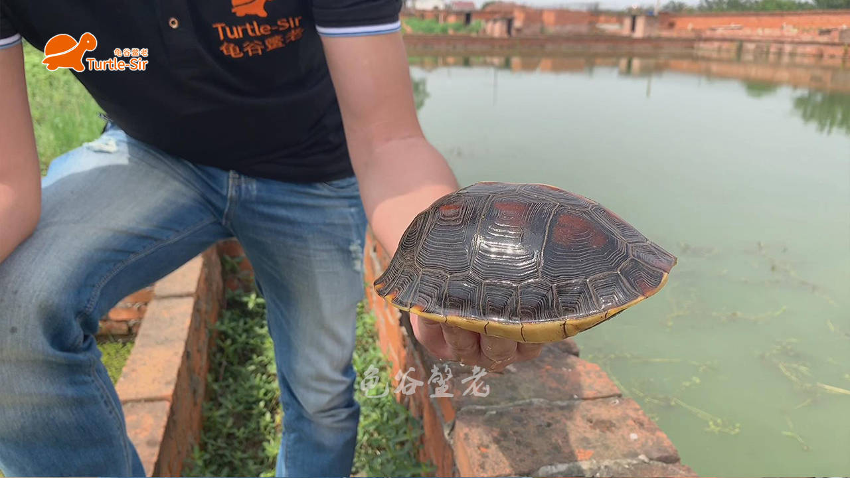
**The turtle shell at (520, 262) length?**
about 7.1 inches

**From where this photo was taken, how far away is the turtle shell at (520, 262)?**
about 16.8 inches

